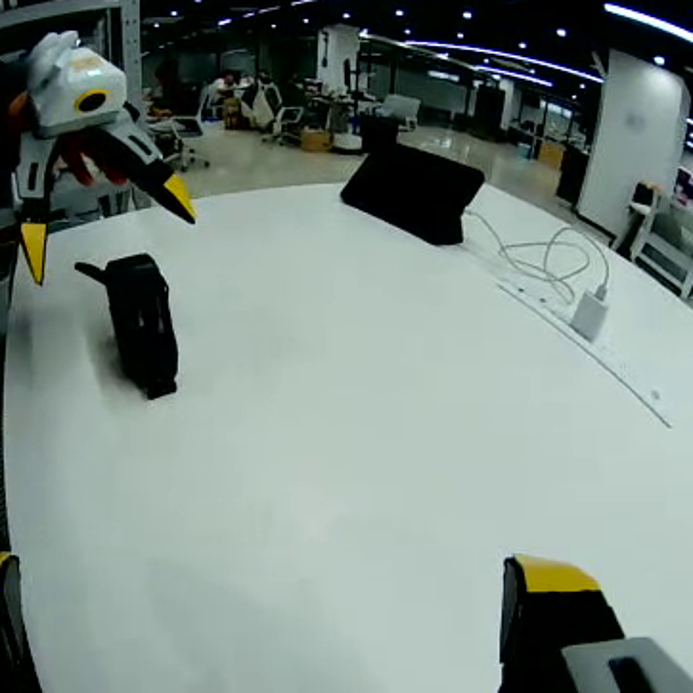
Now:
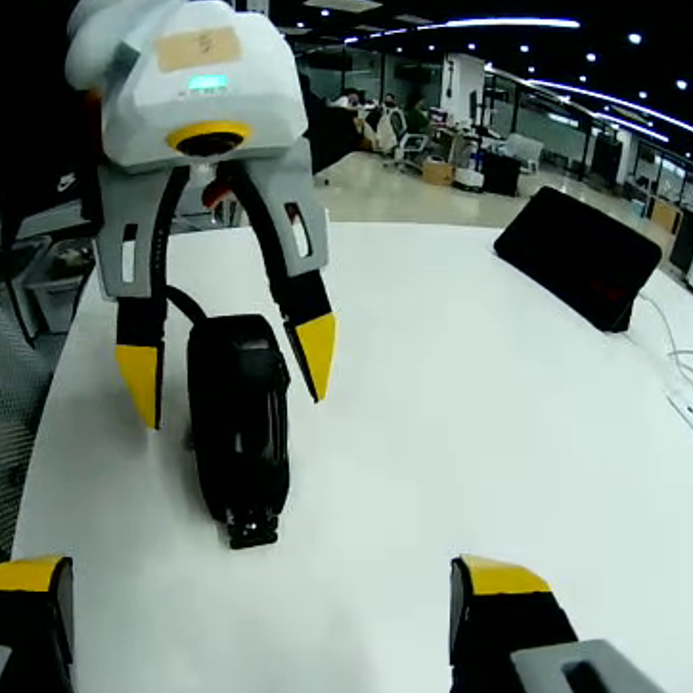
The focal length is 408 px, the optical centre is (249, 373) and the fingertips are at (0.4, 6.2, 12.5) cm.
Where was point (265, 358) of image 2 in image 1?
[151, 272]
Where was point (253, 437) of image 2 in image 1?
[149, 313]
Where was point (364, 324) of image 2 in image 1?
[232, 270]
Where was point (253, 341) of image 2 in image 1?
[141, 264]
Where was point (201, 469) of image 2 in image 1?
[121, 354]
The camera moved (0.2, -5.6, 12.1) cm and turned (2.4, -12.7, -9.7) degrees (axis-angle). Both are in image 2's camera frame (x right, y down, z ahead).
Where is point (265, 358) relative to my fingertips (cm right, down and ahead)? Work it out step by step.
In image 1: (151, 272)
Lens distortion: too large to triangulate
Depth ≈ 17.7 cm
Right of the camera = (x − centre x) × depth / focal length = (265 − 249) × 17.7 / 408 = 0.7 cm
Down from the camera = (y − centre y) × depth / focal length = (358 − 373) × 17.7 / 408 = -0.7 cm
Offset = (right, down, depth) − fingertips = (0.7, -0.7, 17.7) − (0.4, 6.2, 12.5) = (0.3, -6.9, 5.2) cm
Would the fingertips close on that exact spot? no
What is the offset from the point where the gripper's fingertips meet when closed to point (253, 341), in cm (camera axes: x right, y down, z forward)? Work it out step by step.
In image 1: (141, 264)
Lens distortion: too large to triangulate
Depth ≈ 17.9 cm
Right of the camera = (x − centre x) × depth / focal length = (253 − 249) × 17.9 / 408 = 0.2 cm
Down from the camera = (y − centre y) × depth / focal length = (341 − 373) × 17.9 / 408 = -1.4 cm
Offset = (right, down, depth) − fingertips = (0.2, -1.4, 17.9) − (0.4, 6.2, 12.5) = (-0.2, -7.6, 5.4) cm
Would the fingertips close on that exact spot? no
